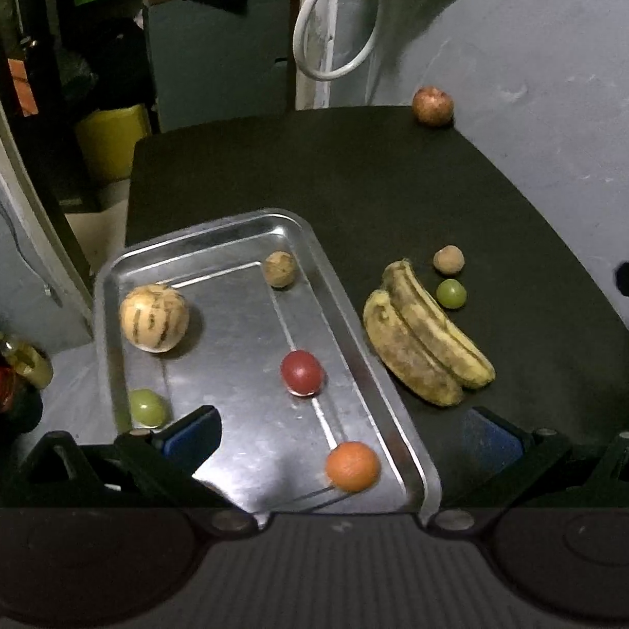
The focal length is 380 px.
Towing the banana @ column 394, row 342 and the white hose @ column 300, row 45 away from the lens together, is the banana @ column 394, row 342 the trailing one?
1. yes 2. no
1
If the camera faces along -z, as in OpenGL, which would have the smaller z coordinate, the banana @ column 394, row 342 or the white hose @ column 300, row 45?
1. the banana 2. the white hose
2
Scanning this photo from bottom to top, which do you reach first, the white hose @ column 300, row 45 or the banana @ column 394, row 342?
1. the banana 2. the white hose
1
